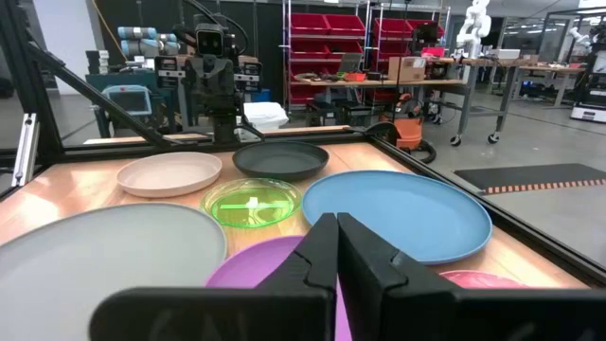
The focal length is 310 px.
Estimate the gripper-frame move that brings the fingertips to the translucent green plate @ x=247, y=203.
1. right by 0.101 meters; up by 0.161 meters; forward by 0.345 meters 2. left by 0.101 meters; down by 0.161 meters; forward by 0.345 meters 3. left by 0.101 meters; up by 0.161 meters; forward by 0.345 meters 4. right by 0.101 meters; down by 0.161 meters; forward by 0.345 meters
2

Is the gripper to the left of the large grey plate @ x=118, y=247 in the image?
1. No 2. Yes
1

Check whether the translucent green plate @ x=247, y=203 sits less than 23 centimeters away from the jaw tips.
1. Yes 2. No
2

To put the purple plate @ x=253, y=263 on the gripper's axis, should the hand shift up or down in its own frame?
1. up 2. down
2

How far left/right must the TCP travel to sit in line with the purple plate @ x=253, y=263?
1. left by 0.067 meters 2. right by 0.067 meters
1

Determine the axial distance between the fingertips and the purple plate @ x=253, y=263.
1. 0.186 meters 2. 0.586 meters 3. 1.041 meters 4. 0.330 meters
1

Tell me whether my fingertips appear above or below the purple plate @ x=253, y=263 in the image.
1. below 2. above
2

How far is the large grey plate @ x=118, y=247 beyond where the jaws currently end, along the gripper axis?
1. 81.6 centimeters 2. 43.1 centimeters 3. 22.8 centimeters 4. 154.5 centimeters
3

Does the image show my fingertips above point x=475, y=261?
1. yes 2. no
1

